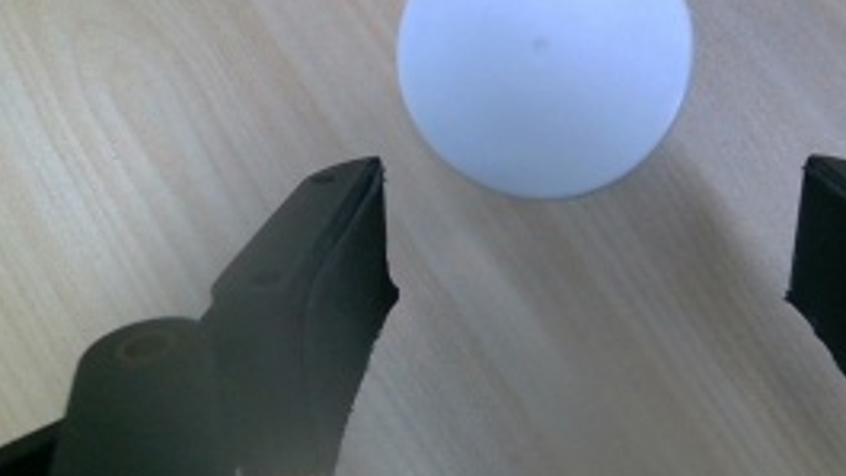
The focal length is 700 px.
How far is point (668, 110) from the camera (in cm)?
9.1
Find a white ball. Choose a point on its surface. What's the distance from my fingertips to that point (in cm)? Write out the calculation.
Where the fingertips would meet: pixel (583, 203), depth ≈ 11.2 cm
White ball: pixel (547, 43), depth ≈ 9.3 cm
Forward = object depth - fingertip depth = 9.3 - 11.2 = -1.9 cm
Right of the fingertips ≈ -0.6 cm
Down from the fingertips ≈ -2.3 cm
Distance = √(forward² + right² + down²) = √((-1.9)² + (-0.6)² + (-2.3)²) = 3.0 cm
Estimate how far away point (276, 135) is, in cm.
15.5
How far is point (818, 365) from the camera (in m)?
0.143
